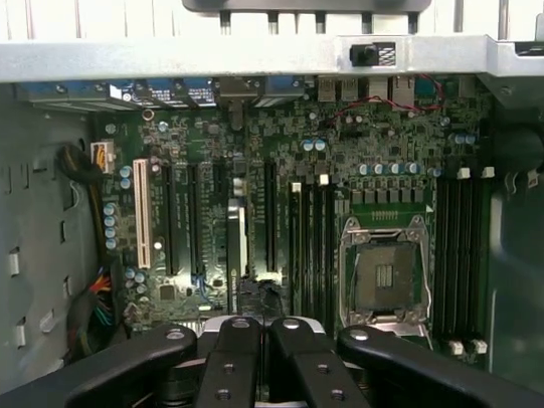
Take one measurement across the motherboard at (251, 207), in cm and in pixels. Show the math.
Physical size ≈ 31.5 cm
Edges: (104, 200), (484, 218)
Size in pixels = √((484 - 104)² + (218 - 200)²) = 380 px
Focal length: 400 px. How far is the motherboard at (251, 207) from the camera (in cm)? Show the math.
Depth = focal length · physical size / size in pixels = 400 · 31.5 / 380 = 33.2 cm
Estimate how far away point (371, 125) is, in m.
0.321
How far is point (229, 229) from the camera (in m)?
0.253
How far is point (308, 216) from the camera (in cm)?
32.5
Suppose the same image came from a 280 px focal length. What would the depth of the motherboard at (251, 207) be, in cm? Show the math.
Depth = focal length · physical size / size in pixels = 280 · 31.5 / 380 = 23.2 cm
